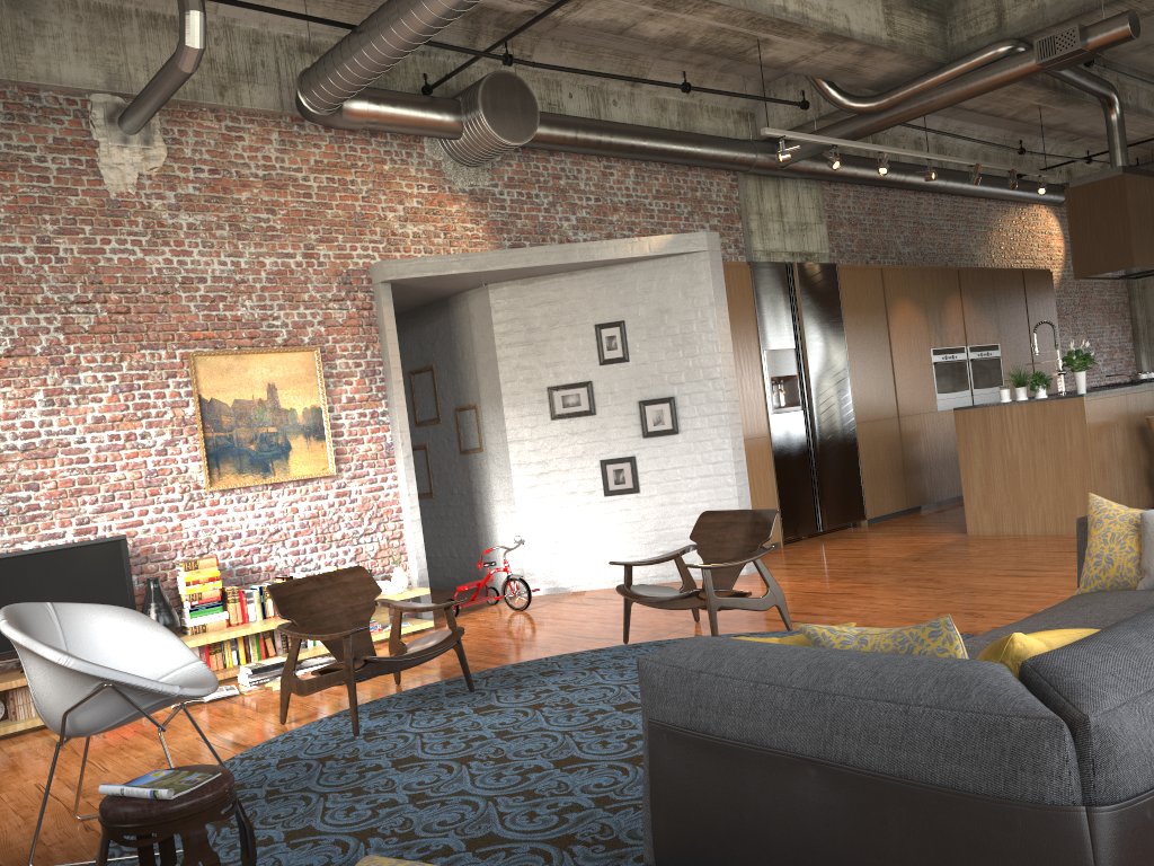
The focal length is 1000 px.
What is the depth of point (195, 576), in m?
7.327
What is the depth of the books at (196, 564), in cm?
735.8
